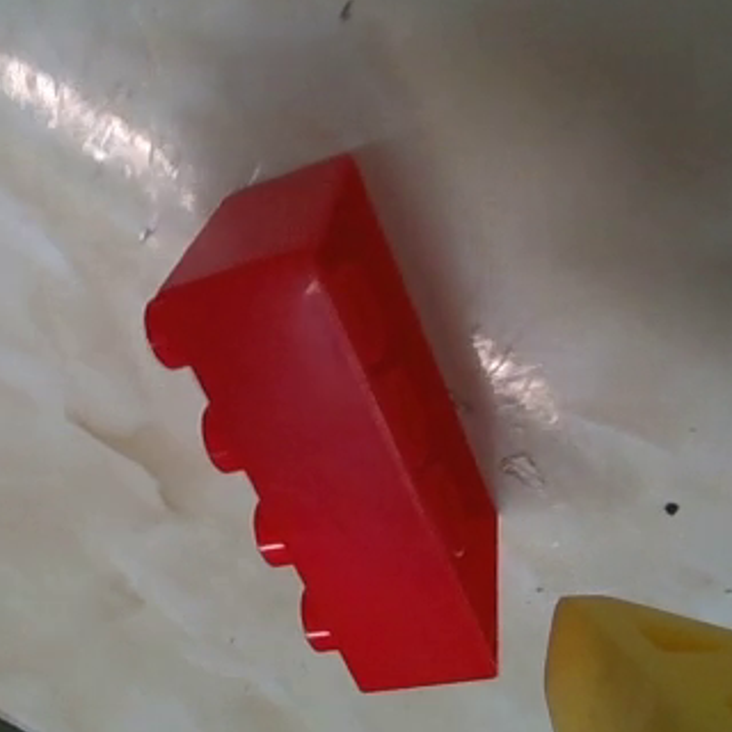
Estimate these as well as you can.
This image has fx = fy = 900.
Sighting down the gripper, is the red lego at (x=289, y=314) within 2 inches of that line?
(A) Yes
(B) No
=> (A)
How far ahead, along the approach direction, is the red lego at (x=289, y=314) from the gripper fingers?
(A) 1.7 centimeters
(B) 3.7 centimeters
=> (A)
